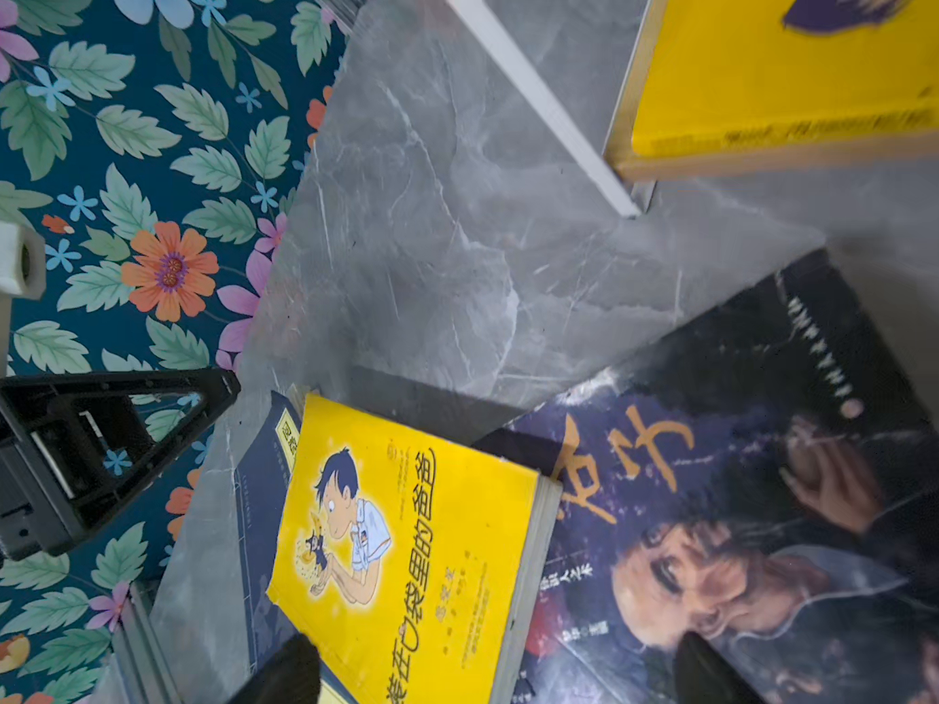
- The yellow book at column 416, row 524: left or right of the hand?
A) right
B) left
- B
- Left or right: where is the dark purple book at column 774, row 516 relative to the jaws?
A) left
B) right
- B
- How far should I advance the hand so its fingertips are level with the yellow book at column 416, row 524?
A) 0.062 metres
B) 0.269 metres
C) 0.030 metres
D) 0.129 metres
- D
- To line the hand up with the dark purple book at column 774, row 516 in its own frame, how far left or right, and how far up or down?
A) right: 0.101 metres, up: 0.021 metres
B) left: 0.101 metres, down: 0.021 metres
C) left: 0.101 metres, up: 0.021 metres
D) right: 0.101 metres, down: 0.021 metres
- D
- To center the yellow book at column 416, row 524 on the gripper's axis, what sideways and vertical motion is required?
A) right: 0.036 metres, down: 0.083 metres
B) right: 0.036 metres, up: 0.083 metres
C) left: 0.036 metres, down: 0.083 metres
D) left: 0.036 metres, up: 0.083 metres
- C
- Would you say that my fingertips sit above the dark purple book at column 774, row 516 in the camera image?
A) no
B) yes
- A
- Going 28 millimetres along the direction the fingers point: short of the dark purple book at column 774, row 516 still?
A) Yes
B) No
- A
